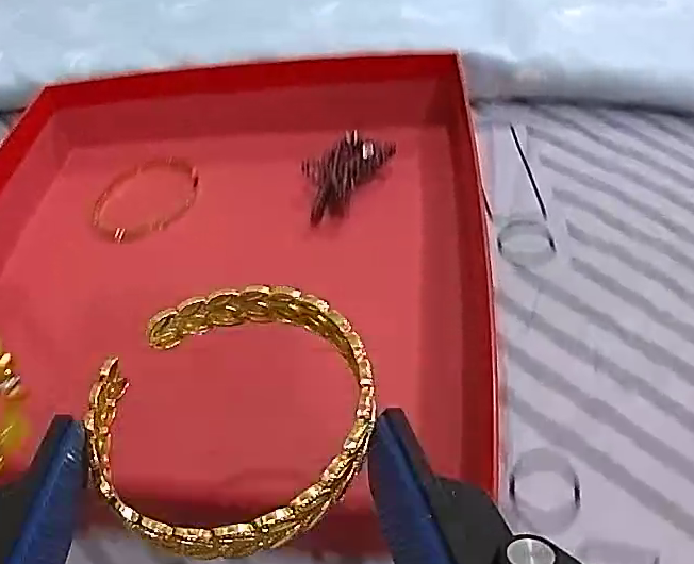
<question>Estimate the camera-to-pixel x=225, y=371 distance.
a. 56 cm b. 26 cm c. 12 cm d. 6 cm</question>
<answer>b. 26 cm</answer>
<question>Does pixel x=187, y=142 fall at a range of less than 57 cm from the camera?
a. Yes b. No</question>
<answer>a. Yes</answer>
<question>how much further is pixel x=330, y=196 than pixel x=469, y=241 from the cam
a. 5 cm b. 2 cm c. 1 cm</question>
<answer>a. 5 cm</answer>
